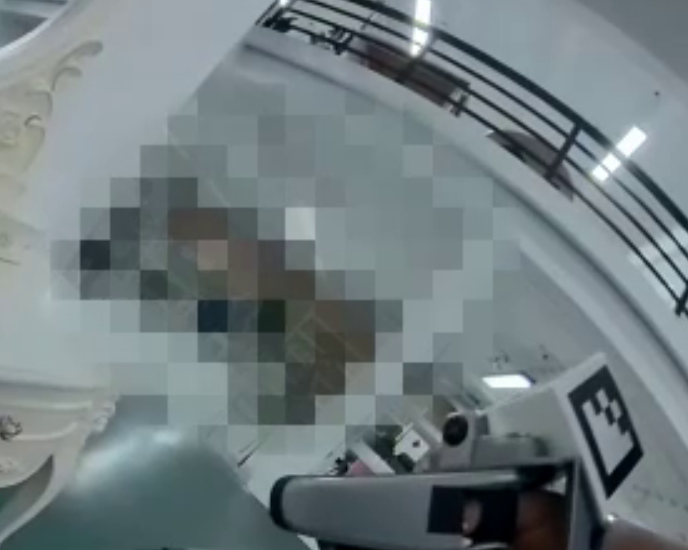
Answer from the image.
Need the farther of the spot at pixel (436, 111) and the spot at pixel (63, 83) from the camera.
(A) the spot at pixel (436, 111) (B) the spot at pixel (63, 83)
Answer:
(A) the spot at pixel (436, 111)
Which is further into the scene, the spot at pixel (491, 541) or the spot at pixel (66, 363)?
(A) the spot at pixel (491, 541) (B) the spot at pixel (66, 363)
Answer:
(B) the spot at pixel (66, 363)
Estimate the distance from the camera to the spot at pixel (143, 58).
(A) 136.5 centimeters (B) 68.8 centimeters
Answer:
(B) 68.8 centimeters
